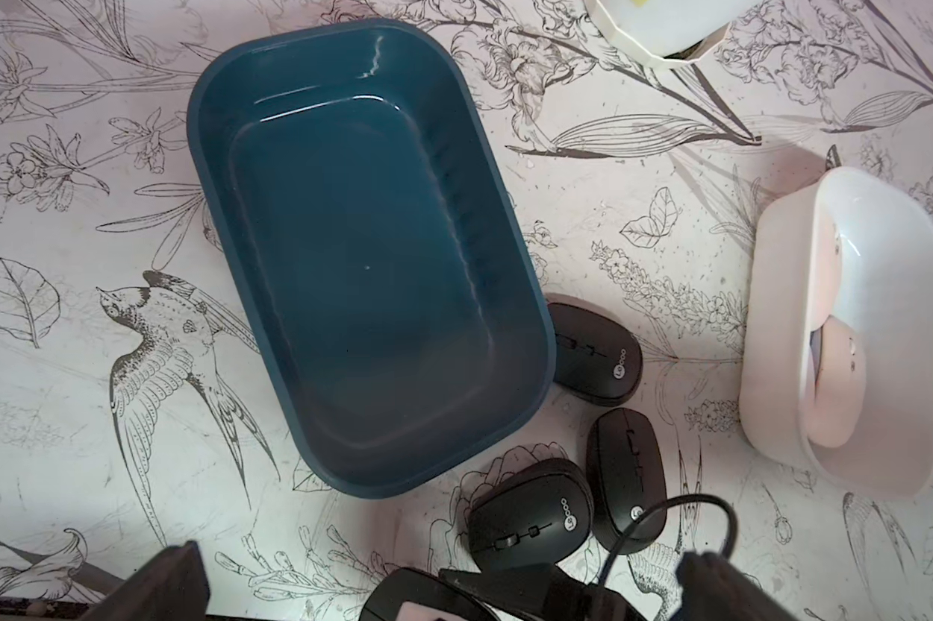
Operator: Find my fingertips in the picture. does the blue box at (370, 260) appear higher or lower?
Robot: In the picture, the blue box at (370, 260) appears higher than the fingertips.
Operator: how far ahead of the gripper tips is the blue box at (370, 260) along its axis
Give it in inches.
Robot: About 10.0 inches, forward only.
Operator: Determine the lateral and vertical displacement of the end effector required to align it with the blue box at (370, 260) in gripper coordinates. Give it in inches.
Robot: Move 2.0 inches to the left and 1.9 inches down.
